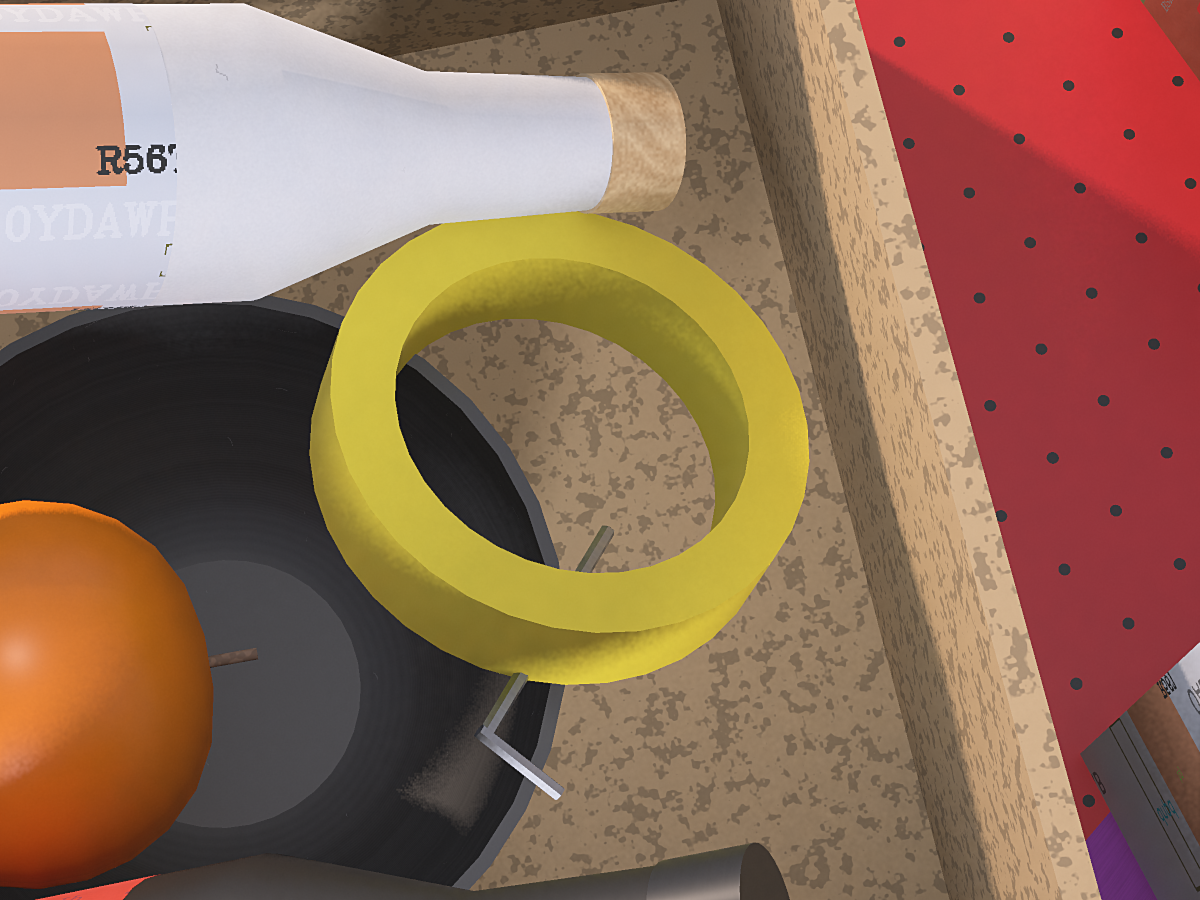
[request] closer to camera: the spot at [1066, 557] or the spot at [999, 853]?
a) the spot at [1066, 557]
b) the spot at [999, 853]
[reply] b
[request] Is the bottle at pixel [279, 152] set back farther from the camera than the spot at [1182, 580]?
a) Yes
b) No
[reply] b
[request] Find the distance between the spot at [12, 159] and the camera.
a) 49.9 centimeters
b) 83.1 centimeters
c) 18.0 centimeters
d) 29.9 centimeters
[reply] a
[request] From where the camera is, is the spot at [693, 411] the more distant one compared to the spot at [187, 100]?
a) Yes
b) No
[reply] a
